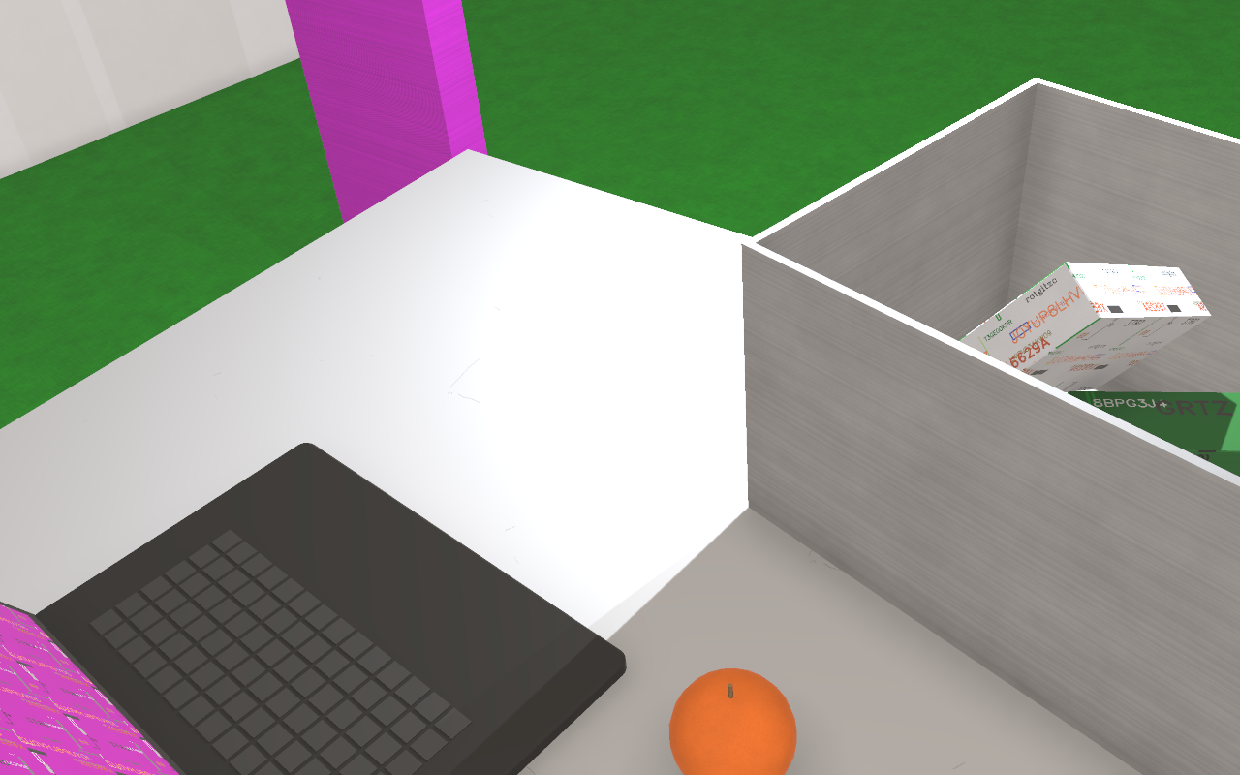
Do you think the laptop at (295, 647) or the box at (1090, 323) is closer to the camera?
Weighing the laptop at (295, 647) against the box at (1090, 323) for camera distance, the nearer is the box.
Do you think the point at (294, 552) or the point at (275, 431) is closer to the camera?
Weighing the point at (294, 552) against the point at (275, 431) for camera distance, the nearer is the point at (294, 552).
Do you think the point at (144, 758) or the point at (684, 142) is closer to the camera?
Weighing the point at (144, 758) against the point at (684, 142) for camera distance, the nearer is the point at (144, 758).
What's the camera's distance to the point at (686, 507)?
The point at (686, 507) lies at roughly 859 mm from the camera.
Please tell me the depth of the point at (1076, 96) as seen from the camera.
The point at (1076, 96) has a depth from the camera of 835 mm.
I need the actual distance from the point at (575, 574) to the point at (275, 431), not the on-screen one.
The vector from the point at (575, 574) to the point at (275, 431) has a length of 306 mm.
